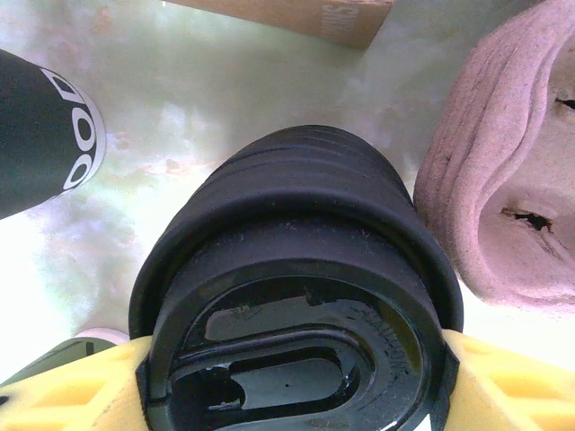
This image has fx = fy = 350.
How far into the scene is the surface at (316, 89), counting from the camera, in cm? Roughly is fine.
That's 17 cm.
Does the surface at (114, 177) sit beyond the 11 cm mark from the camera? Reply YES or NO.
YES
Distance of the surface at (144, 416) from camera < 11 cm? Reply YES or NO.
YES
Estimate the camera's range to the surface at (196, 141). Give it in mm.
That's 181 mm.
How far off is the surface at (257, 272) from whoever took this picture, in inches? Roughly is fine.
I'd say 3 in.
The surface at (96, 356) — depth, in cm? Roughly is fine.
The camera is 8 cm from the surface at (96, 356).
